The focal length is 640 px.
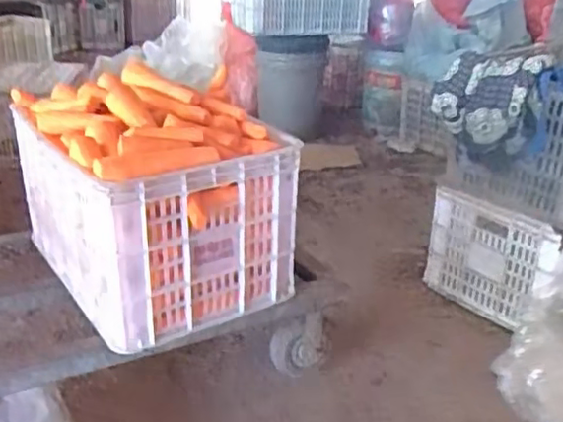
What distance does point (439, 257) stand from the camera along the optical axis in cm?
150.5

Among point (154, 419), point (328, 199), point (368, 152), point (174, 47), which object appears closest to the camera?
point (154, 419)

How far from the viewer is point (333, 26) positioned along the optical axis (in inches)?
92.01

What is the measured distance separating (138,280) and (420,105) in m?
1.749

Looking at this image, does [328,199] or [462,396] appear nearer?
[462,396]

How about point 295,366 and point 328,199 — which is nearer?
point 295,366

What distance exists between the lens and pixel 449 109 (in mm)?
1291

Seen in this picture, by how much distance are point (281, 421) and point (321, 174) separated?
3.776 feet

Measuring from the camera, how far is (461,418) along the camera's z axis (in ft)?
3.870

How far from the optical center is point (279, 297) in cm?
108.9

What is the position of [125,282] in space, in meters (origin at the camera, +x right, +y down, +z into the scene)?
(-0.220, 0.101, 0.898)

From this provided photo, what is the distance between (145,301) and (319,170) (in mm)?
1369

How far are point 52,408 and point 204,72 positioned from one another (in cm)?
196.1

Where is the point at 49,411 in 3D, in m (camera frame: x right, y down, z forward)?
(-0.377, 0.326, 1.034)

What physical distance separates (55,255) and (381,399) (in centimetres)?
66.2

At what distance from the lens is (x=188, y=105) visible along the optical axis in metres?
1.054

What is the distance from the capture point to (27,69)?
2553 millimetres

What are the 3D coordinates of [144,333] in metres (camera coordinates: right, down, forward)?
(-0.204, 0.183, 0.946)

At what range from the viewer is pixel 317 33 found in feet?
7.776

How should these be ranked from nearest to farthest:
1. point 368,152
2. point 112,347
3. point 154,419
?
point 112,347 → point 154,419 → point 368,152

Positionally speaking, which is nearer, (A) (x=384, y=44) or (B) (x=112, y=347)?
(B) (x=112, y=347)

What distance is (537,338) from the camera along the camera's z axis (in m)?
1.244

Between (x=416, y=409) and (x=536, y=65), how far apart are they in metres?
0.688
